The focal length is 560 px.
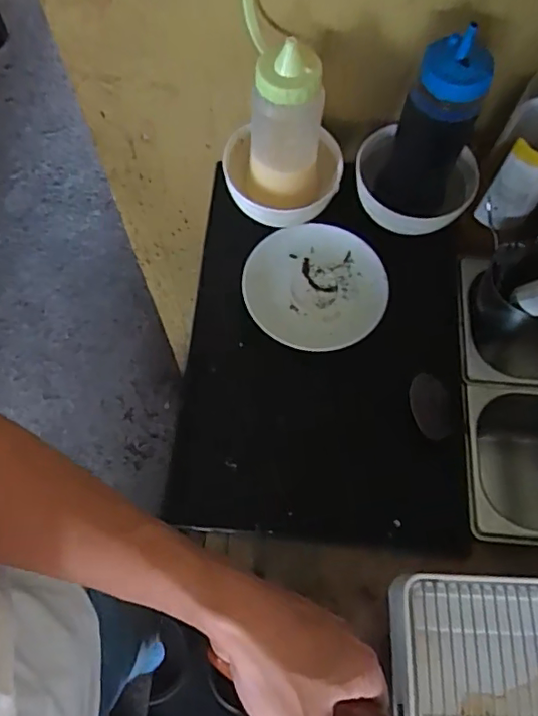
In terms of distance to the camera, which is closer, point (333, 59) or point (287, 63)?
point (287, 63)

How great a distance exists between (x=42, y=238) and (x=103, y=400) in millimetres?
500

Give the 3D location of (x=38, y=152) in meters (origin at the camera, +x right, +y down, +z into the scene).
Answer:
(-0.661, -0.589, 1.610)

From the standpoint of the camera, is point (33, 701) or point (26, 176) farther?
point (26, 176)

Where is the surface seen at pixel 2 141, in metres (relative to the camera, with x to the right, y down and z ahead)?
(-0.754, -0.612, 1.586)

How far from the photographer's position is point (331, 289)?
1.988 feet

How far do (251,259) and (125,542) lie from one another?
384mm

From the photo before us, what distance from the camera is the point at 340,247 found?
0.623 meters

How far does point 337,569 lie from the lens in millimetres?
516

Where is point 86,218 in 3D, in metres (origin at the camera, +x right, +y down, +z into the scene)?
(-0.499, -0.383, 1.536)

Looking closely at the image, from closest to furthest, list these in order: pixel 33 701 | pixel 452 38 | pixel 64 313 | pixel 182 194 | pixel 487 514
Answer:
pixel 33 701
pixel 452 38
pixel 487 514
pixel 182 194
pixel 64 313

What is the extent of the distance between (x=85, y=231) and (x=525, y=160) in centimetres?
123.9

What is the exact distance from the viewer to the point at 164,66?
57.6 cm

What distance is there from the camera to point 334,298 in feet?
1.975

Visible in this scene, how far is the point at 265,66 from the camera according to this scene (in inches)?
19.45

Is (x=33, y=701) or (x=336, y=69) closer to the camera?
(x=33, y=701)

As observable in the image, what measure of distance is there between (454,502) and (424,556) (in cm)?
5.7

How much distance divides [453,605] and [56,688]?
29.4 cm

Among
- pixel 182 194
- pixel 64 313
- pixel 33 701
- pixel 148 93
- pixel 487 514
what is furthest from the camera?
pixel 64 313

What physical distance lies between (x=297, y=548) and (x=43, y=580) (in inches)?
9.06

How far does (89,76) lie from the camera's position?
59.9 centimetres

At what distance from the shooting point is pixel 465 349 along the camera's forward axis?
1.951 ft

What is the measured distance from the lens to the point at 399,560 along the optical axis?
51.4cm
